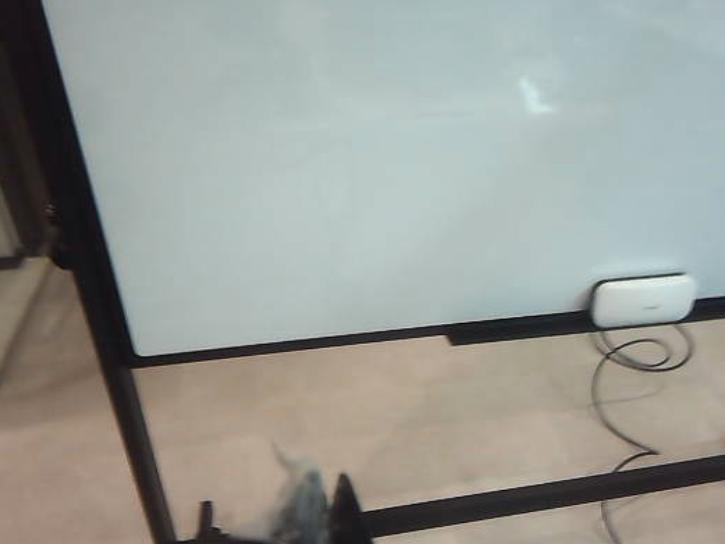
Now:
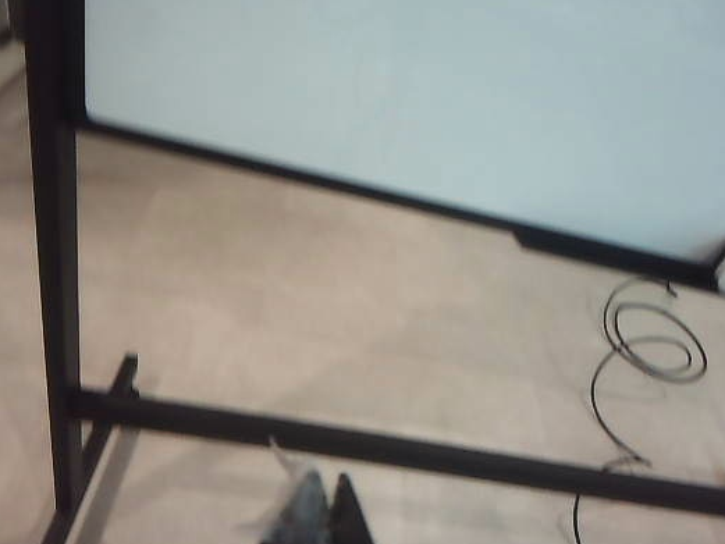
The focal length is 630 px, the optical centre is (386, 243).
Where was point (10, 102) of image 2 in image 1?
[40, 314]
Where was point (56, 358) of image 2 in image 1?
[156, 523]
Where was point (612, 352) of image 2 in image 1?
[604, 361]
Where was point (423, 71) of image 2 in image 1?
[343, 259]
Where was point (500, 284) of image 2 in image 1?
hidden
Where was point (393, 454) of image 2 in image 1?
[428, 515]
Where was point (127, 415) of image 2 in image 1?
out of view
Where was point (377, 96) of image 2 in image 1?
[320, 282]
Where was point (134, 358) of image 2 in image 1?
[207, 502]
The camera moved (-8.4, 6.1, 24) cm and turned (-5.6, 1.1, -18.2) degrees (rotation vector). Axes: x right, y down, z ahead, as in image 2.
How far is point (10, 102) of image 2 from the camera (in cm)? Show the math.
Match in image 1: (40, 314)
Lens distortion: small
Corrected for the turn = (40, 314) rotated by (5.6, -1.1, 18.2) degrees = (28, 139)
Parallax in y = 139 - 102 = 37 px
Pixels from centre = 139 - 243 = -104 px
Depth = (focal length * move down - pixels from centre * move ahead) / parallax = (630 * 6.1 - (-104) * 24) / 37 = (3843 - (-2496)) / 37 = 6339 / 37 = 171.3 cm
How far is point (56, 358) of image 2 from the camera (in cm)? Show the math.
Match in image 1: (156, 523)
Lens distortion: small
Corrected for the turn = (156, 523) rotated by (5.6, -1.1, 18.2) degrees = (85, 371)
Parallax in x = 85 - 56 = 29 px
Pixels from centre = 85 - 386 = -301 px
Depth = (focal length * move right - pixels from centre * move ahead) / parallax = (630 * (-8.4) - (-301) * 24) / 29 = (-5292 - (-7224)) / 29 = 1932 / 29 = 66.6 cm
